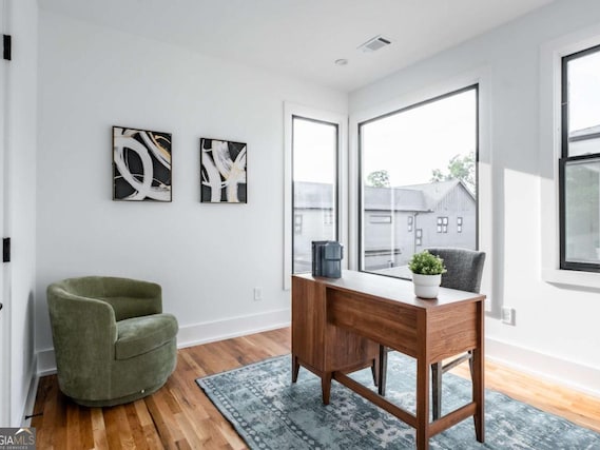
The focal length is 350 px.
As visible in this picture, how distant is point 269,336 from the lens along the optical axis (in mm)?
3691

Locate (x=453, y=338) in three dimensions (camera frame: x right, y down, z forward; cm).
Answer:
(78, 58, 177)

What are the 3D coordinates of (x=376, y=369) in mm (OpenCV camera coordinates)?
(536, 1005, 2435)

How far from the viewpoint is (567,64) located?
2.62m

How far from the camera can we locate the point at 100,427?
2071 mm

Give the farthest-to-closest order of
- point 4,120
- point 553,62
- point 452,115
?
point 452,115, point 553,62, point 4,120

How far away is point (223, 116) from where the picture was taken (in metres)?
3.65

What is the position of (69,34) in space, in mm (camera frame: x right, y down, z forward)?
(-1883, -1557, 2900)

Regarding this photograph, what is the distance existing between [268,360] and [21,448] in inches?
68.7

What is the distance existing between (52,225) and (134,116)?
1.14 m

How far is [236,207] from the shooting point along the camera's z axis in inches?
147

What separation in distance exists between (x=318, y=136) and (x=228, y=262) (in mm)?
1967

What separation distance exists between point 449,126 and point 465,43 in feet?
2.46

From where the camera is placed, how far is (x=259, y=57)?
3.61m

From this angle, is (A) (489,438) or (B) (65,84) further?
(B) (65,84)

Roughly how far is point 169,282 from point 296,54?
257cm

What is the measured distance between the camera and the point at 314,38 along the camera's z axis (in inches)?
127

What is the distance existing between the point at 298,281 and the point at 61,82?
2.50 m

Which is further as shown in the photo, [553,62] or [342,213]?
[342,213]

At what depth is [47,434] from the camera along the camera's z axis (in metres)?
1.99

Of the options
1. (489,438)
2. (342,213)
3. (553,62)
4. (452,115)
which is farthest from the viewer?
(342,213)

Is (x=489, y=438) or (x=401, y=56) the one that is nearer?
(x=489, y=438)

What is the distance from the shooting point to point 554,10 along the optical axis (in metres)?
2.62
